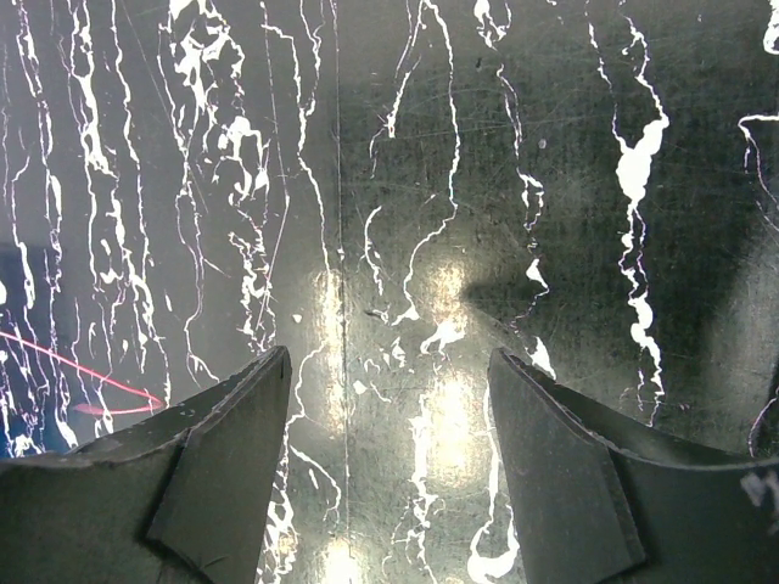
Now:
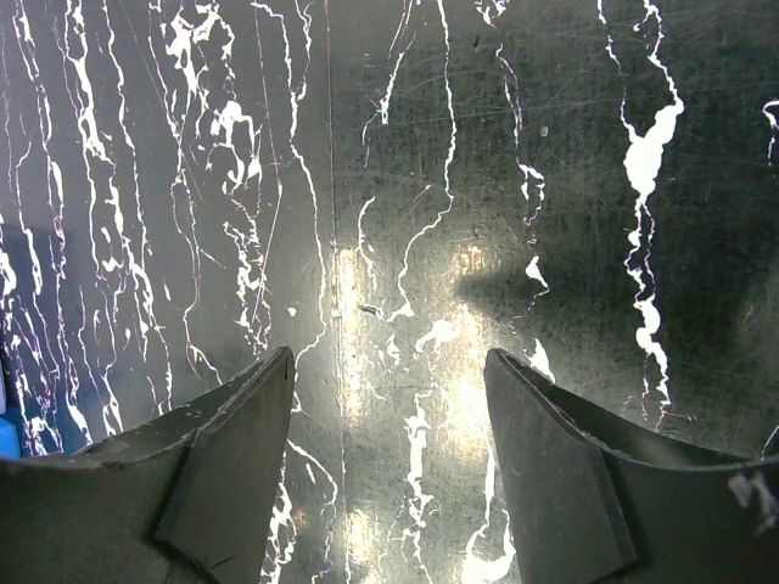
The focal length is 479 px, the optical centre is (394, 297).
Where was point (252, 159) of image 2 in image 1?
[260, 172]
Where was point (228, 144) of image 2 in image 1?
[235, 157]
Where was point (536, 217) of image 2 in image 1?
[535, 222]
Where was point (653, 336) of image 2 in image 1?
[646, 331]
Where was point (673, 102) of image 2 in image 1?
[659, 117]
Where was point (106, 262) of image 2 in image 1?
[105, 274]
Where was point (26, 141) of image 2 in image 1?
[24, 156]
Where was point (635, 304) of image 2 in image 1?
[630, 302]
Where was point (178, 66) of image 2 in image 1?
[186, 83]
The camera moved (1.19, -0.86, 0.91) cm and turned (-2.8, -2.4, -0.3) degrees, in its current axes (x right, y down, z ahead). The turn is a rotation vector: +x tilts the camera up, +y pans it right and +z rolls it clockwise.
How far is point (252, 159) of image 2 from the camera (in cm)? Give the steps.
Same point in image 1: (260, 172)
Lens distortion: small
Without the rotation = (260, 172) rotated by (2.8, 2.4, 0.3) degrees = (280, 147)
Parallax in x = 280 - 252 = 28 px
Pixels from centre = 280 - 394 = -114 px
Depth = (focal length × move right - pixels from centre × move ahead) / parallax = (479 × 1.19 - (-114) × 0.91) / 28 = (570.01 - (-103.74)) / 28 = 673.75 / 28 = 24.1 cm
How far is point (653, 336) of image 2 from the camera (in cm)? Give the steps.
Same point in image 1: (646, 331)
Lens distortion: small
Without the rotation = (646, 331) rotated by (2.8, 2.4, 0.3) degrees = (671, 309)
Parallax in y = 309 - 336 = -27 px
Pixels from centre = 309 - 297 = 12 px
Depth = (focal length × move down - pixels from centre × move ahead) / parallax = (479 × (-0.86) - 12 × 0.91) / (-27) = (-411.94 - 10.92) / (-27) = -422.86 / (-27) = 15.7 cm
